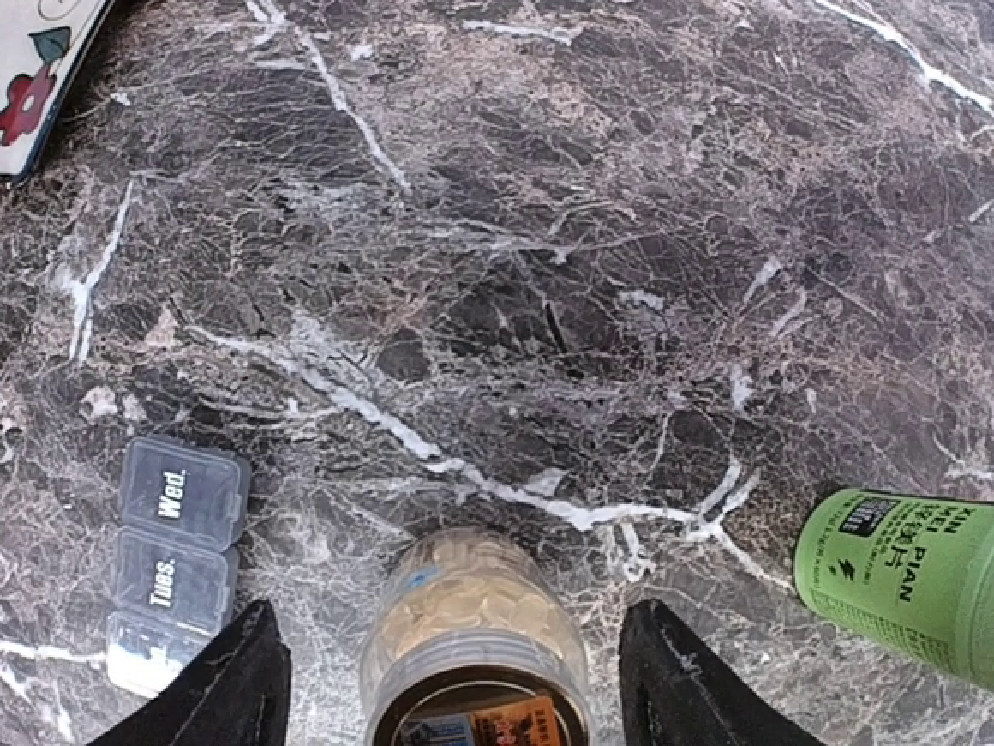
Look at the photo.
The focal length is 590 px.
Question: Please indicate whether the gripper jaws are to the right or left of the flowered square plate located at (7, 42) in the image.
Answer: right

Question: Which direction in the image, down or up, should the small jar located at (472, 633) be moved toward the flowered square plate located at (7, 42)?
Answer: up

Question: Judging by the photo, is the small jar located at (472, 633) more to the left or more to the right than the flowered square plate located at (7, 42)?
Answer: right

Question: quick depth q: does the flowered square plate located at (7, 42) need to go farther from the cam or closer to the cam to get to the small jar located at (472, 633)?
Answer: closer

